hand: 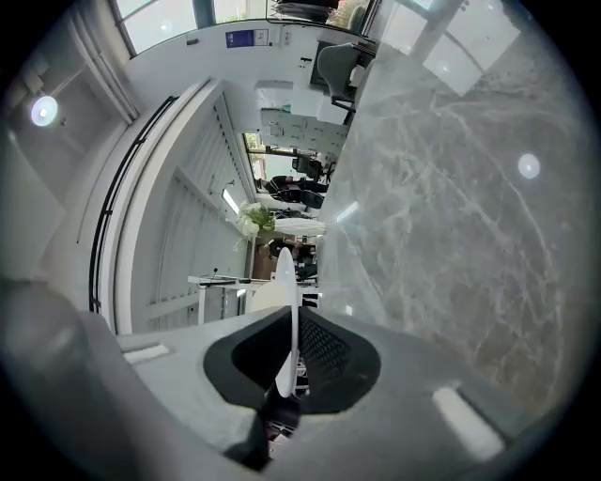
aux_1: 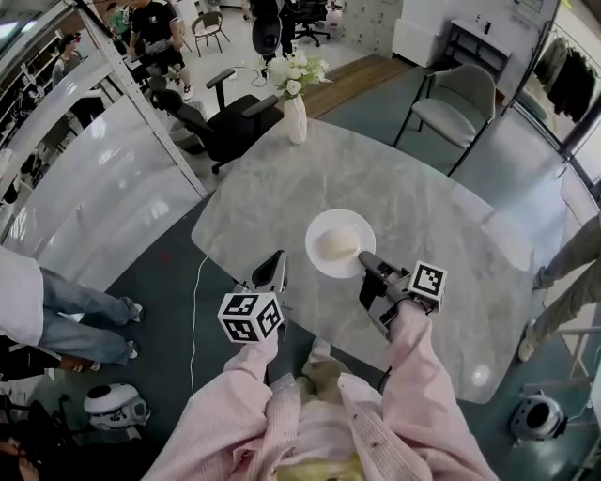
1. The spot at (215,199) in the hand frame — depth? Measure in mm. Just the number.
2910
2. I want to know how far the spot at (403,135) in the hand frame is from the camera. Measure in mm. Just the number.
166
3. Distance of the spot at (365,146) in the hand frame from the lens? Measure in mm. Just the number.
288
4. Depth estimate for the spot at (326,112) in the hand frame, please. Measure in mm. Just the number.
1952
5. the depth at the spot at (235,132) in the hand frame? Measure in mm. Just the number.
2784
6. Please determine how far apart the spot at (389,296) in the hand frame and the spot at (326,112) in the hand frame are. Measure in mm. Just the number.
2889
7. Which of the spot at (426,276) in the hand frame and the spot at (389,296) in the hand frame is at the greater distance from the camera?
spot at (389,296) in the hand frame
